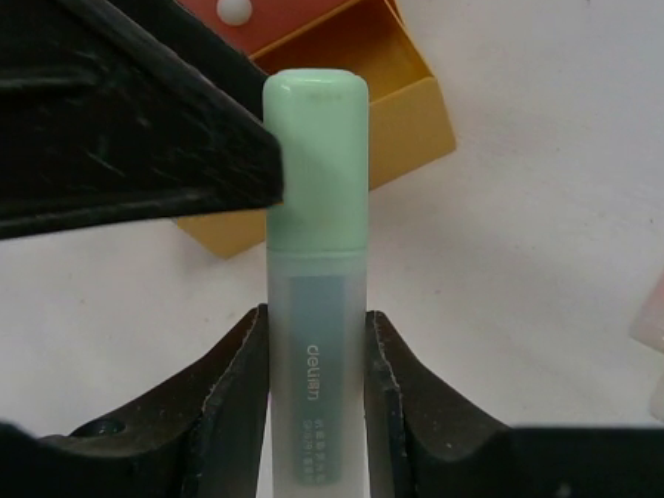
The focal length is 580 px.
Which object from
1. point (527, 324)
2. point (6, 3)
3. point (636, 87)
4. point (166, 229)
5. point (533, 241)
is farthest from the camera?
point (166, 229)

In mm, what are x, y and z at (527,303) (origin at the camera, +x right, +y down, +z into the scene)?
(105, 29, 308)

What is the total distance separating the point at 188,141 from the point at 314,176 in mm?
33

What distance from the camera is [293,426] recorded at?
0.14 meters

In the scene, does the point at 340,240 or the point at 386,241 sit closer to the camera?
the point at 340,240

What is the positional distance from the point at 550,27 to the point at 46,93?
39.1 centimetres

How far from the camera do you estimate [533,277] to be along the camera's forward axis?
314 millimetres

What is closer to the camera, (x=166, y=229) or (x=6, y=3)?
(x=6, y=3)

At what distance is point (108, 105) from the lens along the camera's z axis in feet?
0.32

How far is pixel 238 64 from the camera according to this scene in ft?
0.42

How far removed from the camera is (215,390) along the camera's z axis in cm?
9.2

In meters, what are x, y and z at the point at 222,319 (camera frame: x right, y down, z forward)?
(-0.073, 0.047, 0.386)

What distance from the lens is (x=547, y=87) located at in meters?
0.38

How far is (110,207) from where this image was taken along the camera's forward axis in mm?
100

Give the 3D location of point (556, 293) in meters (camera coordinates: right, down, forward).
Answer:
(0.119, 0.024, 0.304)

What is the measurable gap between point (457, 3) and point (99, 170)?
423mm

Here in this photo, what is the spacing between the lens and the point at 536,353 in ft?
0.96

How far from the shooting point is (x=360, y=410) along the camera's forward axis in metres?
0.14

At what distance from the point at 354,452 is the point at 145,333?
0.986 ft

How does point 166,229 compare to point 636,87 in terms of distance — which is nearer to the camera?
point 636,87

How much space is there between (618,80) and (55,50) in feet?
1.16

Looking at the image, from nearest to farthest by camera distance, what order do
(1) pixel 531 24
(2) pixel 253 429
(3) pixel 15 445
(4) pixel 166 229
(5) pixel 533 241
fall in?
(3) pixel 15 445 → (2) pixel 253 429 → (5) pixel 533 241 → (1) pixel 531 24 → (4) pixel 166 229

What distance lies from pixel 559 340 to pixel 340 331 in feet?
0.64
